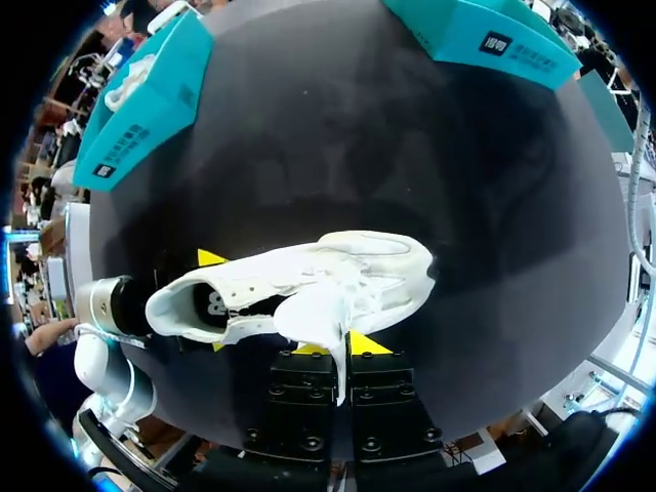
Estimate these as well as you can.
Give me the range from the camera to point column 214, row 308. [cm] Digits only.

21.1

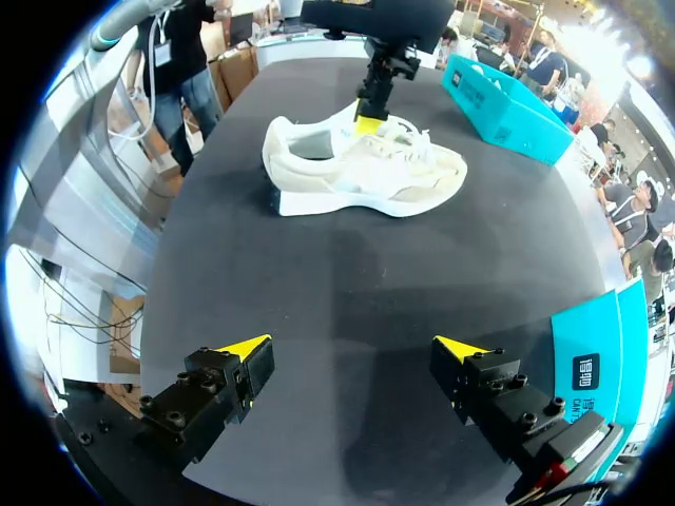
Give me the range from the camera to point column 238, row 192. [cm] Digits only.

30.7

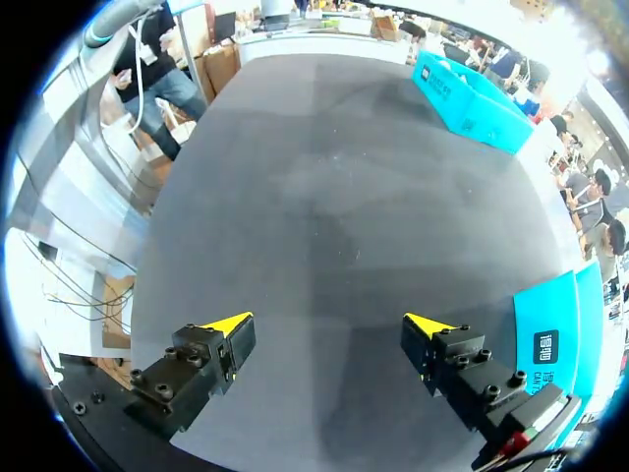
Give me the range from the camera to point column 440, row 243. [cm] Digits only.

28.1

